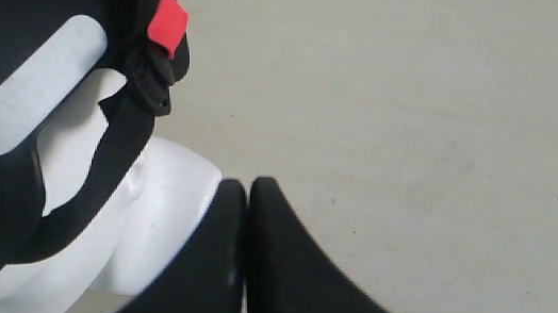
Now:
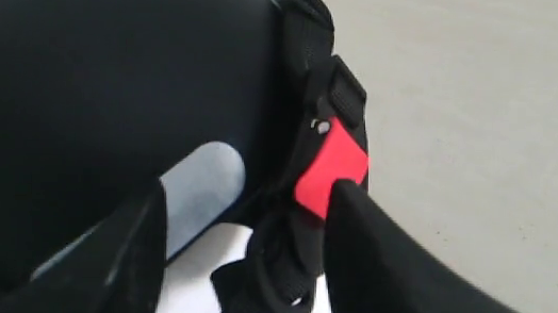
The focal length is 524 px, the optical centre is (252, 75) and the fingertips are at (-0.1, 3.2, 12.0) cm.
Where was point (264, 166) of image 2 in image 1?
[118, 29]
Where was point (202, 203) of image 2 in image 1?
[82, 55]
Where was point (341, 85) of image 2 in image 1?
out of view
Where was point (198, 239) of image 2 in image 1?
[84, 81]
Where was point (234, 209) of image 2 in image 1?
[105, 58]
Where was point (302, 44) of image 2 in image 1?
out of view
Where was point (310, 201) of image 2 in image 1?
[159, 38]
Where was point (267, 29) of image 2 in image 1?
out of view
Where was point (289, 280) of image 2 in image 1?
[154, 89]
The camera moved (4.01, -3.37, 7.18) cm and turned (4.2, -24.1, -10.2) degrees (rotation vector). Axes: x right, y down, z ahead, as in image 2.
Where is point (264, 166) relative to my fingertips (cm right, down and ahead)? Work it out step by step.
Same point in image 1: (118, 29)
Lens distortion: small
Without the rotation = (118, 29) rotated by (-4.2, 24.1, 10.2) degrees = (348, 65)
Disparity in y = 65 - 166 = -101 px
Pixels from centre = 65 - 75 = -10 px
Depth = (focal length * move down - pixels from centre * move ahead) / disparity = (524 * (-3.37) - (-10) * 7.18) / (-101) = (-1765.88 - (-71.8)) / (-101) = -1694.08 / (-101) = 16.8 cm
Right of the camera = (x - centre x) * depth / focal length = (264 - 252) * 16.8 / 524 = 0.4 cm
Down from the camera = (y - centre y) * depth / focal length = (166 - 75) * 16.8 / 524 = 2.9 cm
Offset = (right, down, depth) - fingertips = (0.4, 2.9, 16.8) - (-0.1, 3.2, 12.0) = (0.5, -0.3, 4.8) cm
Would the fingertips close on that exact spot? no
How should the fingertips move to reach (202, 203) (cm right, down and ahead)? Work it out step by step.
Same point in image 1: (82, 55)
Lens distortion: small
Without the rotation = (82, 55) rotated by (-4.2, 24.1, 10.2) degrees = (310, 85)
Disparity in y = 85 - 203 = -118 px
Pixels from centre = 85 - 75 = 10 px
Depth = (focal length * move down - pixels from centre * move ahead) / disparity = (524 * (-3.37) - 10 * 7.18) / (-118) = (-1765.88 - 71.8) / (-118) = -1837.68 / (-118) = 15.6 cm
Right of the camera = (x - centre x) * depth / focal length = (202 - 252) * 15.6 / 524 = -1.5 cm
Down from the camera = (y - centre y) * depth / focal length = (203 - 75) * 15.6 / 524 = 3.8 cm
Offset = (right, down, depth) - fingertips = (-1.5, 3.8, 15.6) - (-0.1, 3.2, 12.0) = (-1.4, 0.6, 3.6) cm
Would the fingertips close on that exact spot? no
